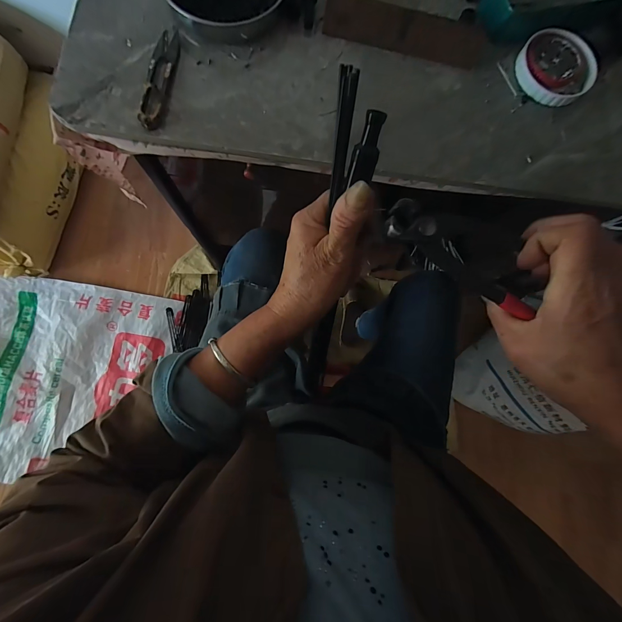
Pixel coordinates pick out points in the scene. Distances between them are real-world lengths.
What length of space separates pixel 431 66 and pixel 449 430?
1102 millimetres

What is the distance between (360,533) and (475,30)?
544 millimetres

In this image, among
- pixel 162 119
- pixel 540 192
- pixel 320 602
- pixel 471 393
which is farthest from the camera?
pixel 471 393

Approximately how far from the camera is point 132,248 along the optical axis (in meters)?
1.109

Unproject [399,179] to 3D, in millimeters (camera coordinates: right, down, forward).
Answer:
(103, -153, 371)

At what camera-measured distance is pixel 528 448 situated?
122.6cm

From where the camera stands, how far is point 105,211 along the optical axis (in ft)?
3.637

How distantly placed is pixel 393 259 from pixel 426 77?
80.1 cm

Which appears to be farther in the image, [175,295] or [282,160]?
[175,295]

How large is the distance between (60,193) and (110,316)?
1.389 feet

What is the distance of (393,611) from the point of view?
0.171 metres

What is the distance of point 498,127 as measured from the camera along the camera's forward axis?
37.1 centimetres

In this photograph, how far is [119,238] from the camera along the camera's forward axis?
1.109 meters

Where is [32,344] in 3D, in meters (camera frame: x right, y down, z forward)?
(-0.901, 0.110, 1.031)

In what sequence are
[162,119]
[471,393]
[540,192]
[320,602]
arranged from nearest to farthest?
[320,602] → [162,119] → [540,192] → [471,393]

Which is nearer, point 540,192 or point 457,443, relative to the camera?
point 540,192

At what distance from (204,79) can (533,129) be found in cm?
38.3

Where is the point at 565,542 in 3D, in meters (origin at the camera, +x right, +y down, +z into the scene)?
(0.904, 0.824, 1.136)

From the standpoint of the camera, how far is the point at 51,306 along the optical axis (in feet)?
3.483

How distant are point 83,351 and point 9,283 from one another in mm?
327

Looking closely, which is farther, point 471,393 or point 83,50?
point 471,393

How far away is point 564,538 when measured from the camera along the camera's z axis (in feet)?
3.702

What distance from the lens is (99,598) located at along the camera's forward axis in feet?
0.424
